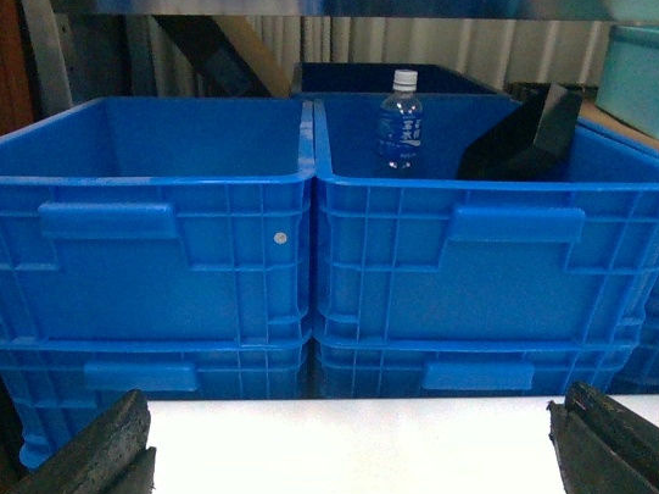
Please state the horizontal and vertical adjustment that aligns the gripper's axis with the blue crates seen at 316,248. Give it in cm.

0.4 cm to the left / 11.8 cm down

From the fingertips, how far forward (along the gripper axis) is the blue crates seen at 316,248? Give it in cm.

33.1 cm

